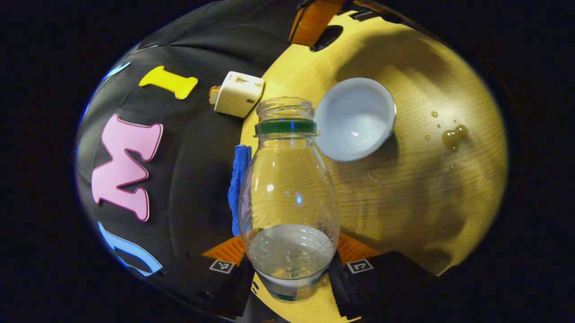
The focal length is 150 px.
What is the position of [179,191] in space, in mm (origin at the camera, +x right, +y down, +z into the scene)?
(-343, 100, 351)

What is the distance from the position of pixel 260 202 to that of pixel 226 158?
1.591 feet

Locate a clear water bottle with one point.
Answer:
(287, 189)

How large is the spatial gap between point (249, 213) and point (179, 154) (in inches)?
18.30

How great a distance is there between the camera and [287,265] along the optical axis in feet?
0.217

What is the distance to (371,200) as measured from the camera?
0.402 ft

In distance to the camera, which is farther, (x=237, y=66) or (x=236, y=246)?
(x=237, y=66)

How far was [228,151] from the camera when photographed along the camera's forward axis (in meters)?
0.517

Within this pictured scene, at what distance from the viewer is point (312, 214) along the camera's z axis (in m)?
0.071

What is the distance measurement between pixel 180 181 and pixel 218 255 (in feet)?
1.360

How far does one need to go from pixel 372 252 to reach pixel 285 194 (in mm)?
81

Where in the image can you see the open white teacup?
[355, 119]

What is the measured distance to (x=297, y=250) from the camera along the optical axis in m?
0.067

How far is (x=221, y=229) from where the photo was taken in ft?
1.344

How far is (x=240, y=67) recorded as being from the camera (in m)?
0.528

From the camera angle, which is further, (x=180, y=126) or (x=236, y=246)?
(x=180, y=126)

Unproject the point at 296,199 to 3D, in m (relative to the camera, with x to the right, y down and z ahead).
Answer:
(0.004, 0.021, 0.071)

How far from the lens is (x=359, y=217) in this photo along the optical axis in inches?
5.12

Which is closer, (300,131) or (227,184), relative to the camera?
(300,131)
